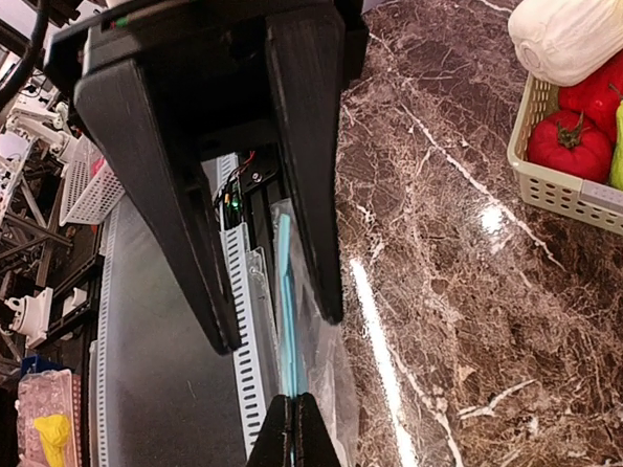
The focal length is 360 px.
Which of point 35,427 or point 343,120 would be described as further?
point 35,427

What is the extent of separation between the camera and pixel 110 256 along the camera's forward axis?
705 mm

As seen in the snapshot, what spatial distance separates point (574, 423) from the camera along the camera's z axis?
207mm

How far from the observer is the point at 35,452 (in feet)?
1.729

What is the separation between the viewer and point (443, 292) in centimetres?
31.7

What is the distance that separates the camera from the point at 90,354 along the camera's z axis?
611mm

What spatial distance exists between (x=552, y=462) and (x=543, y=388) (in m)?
0.064

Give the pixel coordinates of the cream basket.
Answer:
(554, 190)

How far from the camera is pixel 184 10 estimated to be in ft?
0.257

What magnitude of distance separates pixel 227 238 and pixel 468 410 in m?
0.381

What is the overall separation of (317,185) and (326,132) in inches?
0.52

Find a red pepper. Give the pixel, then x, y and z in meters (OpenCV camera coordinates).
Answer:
(570,143), at (0.207, -0.069, 0.229)

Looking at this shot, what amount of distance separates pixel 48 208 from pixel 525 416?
408.4cm

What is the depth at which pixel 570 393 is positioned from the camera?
0.722 ft

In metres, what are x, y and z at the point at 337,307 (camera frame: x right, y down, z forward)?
(0.007, 0.019, 0.090)

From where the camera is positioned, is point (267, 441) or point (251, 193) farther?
point (251, 193)

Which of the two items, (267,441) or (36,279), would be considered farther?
(36,279)

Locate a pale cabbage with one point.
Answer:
[585, 22]

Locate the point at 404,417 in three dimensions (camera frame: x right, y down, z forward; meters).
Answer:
(0.085, 0.165, 0.289)

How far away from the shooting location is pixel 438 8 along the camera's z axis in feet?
1.516
